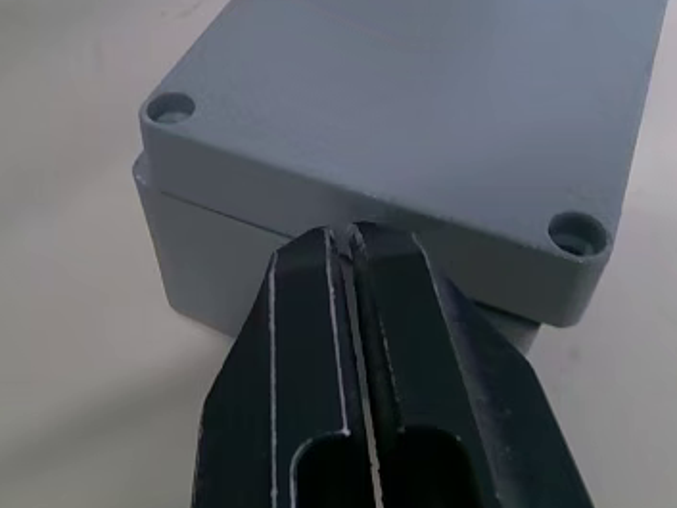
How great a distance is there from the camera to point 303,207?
107mm

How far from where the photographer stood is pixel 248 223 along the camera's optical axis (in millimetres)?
115

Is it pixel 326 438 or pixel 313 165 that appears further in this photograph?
pixel 313 165

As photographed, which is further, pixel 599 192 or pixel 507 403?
pixel 599 192

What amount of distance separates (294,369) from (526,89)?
0.065 meters

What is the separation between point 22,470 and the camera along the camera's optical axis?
0.130 m

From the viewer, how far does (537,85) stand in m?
0.115

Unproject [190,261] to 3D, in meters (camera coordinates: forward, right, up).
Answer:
(0.130, -0.026, -0.001)

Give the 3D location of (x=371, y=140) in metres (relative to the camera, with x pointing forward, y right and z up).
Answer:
(0.106, 0.005, 0.016)

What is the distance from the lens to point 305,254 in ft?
0.320

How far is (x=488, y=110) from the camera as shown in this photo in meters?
0.111

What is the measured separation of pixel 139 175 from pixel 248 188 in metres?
0.023

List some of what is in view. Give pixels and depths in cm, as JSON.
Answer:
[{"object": "grey box", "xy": [185, 234], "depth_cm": 12.5}, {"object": "thin grey lid", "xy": [436, 43], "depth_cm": 12.1}]

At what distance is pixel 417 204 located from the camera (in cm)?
9.9

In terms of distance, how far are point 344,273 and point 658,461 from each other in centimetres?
7.5

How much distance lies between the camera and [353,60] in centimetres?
11.8

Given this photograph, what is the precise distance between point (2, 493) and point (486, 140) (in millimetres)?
100

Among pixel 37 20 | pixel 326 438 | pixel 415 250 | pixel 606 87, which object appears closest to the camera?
pixel 326 438
